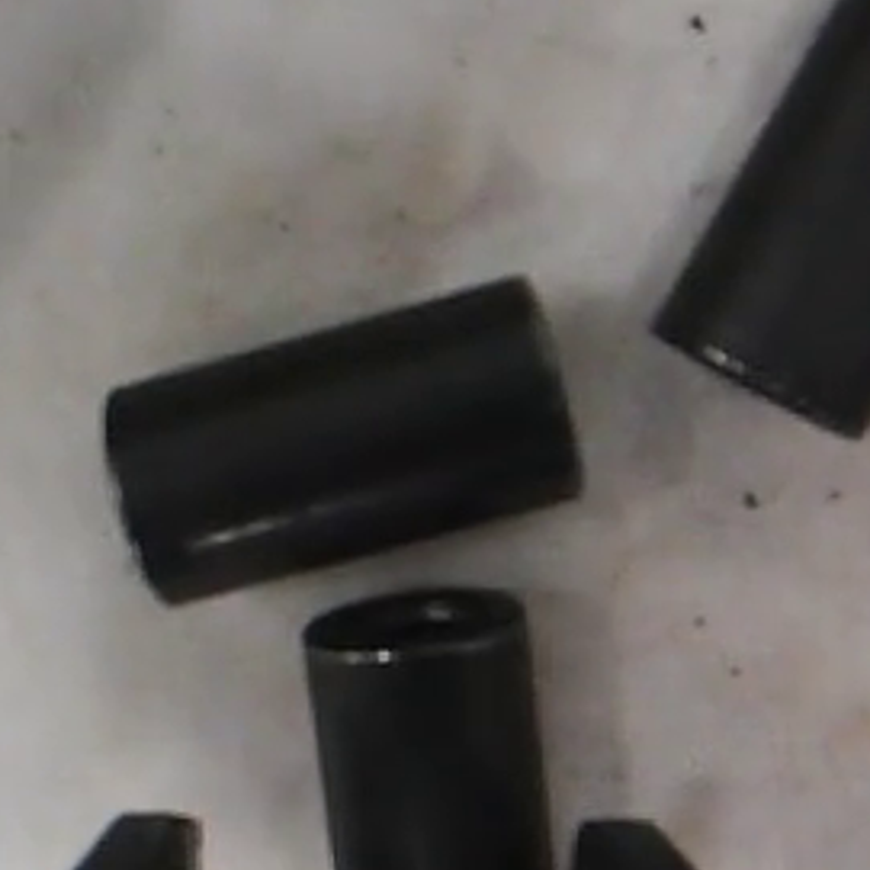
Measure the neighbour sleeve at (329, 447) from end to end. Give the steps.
Real size ~ 3.5 cm
Edges: (121, 506), (563, 382)
Apparent size = sqrt((563 - 121)**2 + (506 - 382)**2) = 459 px
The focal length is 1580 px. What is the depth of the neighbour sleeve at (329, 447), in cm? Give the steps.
Distance from the camera = focal length * real size / apparent size = 1580 * 3.5 / 459 = 12.0 cm
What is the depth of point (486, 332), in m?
0.119
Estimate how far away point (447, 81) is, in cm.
13.1
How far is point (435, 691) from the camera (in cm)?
12.2
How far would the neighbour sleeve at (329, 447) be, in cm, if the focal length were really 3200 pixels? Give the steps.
Distance from the camera = focal length * real size / apparent size = 3200 * 3.5 / 459 = 24.4 cm
